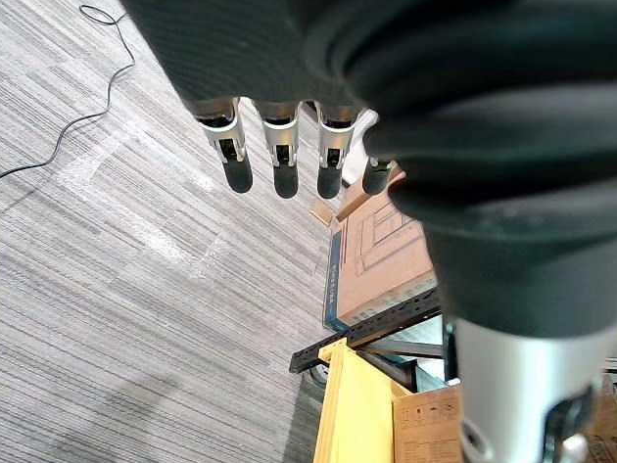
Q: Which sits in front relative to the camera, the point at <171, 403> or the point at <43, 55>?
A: the point at <171, 403>
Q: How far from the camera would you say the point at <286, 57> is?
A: 6.8 centimeters
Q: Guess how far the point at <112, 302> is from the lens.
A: 58.8 centimeters
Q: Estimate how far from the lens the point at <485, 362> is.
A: 5.9 centimeters
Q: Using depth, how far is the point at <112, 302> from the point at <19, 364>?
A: 16.1 centimeters
